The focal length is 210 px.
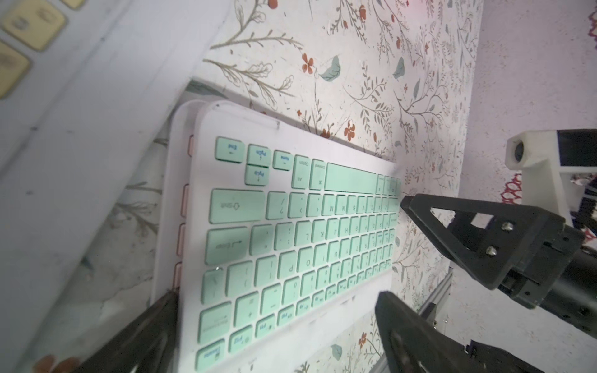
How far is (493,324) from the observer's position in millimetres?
529

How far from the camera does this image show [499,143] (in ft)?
1.73

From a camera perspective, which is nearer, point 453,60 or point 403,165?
point 403,165

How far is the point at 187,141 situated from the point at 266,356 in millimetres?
119

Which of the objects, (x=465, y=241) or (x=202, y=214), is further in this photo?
(x=465, y=241)

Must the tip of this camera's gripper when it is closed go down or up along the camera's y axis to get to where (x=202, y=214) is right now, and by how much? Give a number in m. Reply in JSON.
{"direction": "up", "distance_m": 0.039}

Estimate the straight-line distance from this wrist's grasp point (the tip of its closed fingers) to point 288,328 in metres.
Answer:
0.05

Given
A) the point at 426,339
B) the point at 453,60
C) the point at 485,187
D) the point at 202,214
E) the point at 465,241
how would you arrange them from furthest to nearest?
the point at 485,187 > the point at 453,60 > the point at 465,241 > the point at 202,214 > the point at 426,339

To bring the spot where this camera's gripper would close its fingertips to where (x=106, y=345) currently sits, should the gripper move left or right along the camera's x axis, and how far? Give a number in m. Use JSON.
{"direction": "left", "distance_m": 0.053}

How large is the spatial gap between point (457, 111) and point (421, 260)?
0.952 ft

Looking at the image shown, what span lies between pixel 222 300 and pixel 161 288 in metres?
0.03

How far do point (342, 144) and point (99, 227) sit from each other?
14.9 cm

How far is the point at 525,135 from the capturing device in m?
0.20

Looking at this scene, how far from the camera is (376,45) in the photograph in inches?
7.21

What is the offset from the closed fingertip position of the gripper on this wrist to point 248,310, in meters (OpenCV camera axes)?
(-0.018, 0.009, 0.010)

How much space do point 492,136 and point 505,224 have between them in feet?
1.76

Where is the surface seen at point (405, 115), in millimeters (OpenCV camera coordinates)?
(141, -75, 240)

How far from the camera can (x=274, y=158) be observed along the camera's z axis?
0.376 ft

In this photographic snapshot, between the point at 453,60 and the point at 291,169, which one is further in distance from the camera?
the point at 453,60

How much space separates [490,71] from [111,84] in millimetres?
790

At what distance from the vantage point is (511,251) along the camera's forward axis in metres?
0.16

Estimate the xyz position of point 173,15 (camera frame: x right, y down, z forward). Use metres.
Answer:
(-0.043, -0.063, 0.082)

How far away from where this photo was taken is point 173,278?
86 mm

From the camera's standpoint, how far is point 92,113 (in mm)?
70

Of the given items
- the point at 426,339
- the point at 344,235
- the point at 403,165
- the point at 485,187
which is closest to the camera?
the point at 426,339

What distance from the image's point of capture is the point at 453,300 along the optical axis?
0.59 meters

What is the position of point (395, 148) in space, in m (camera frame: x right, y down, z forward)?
(0.122, -0.038, 0.229)
